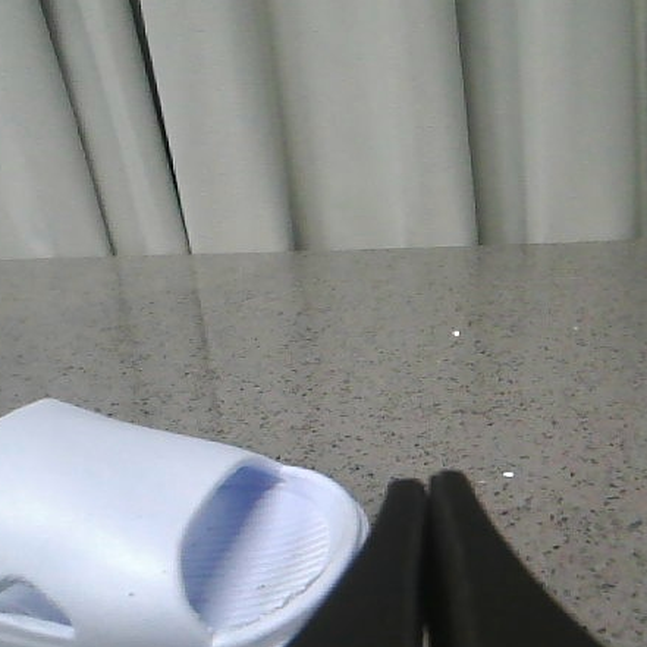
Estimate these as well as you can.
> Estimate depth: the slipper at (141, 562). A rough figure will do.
20 centimetres.
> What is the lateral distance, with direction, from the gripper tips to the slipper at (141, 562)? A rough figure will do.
Should be 8 centimetres to the left.
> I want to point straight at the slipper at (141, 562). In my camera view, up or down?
Down, toward the slipper at (141, 562).
